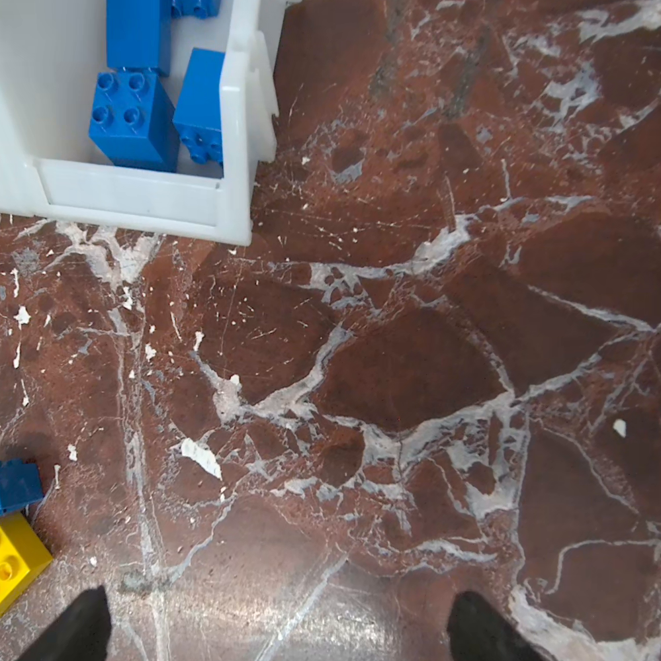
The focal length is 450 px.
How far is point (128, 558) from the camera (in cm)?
23.7
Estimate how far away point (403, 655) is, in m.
0.211
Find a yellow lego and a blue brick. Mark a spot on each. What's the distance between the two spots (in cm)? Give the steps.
Yellow lego: pixel (4, 560), depth ≈ 22.4 cm
Blue brick: pixel (132, 133), depth ≈ 21.7 cm
Gap in the image plane ≈ 20.8 cm
Depth gap = 22.4 − 21.7 = 0.7 cm
Straight-line distance = √(gap in the image plane² + depth gap²) = √(20.8² + 0.7²) = 20.8 cm
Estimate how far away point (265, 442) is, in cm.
23.3
